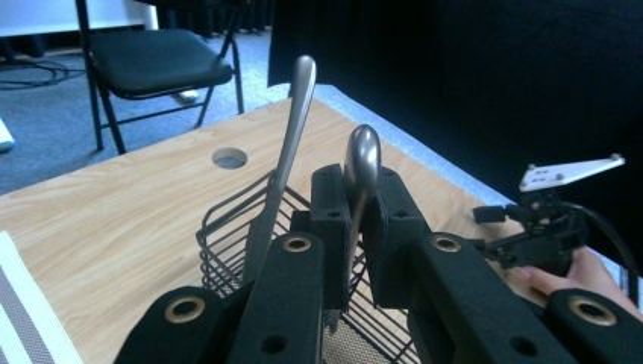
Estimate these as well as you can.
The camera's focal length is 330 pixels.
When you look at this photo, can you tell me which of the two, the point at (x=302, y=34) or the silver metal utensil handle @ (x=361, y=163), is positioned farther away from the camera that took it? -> point at (x=302, y=34)
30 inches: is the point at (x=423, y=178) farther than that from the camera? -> no
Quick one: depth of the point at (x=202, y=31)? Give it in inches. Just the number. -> 86.6
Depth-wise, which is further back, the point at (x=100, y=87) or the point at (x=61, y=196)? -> point at (x=100, y=87)
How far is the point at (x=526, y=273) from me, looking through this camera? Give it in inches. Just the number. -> 14.9
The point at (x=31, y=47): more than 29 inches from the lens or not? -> yes
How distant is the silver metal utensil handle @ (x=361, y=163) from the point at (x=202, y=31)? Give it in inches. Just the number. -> 97.7
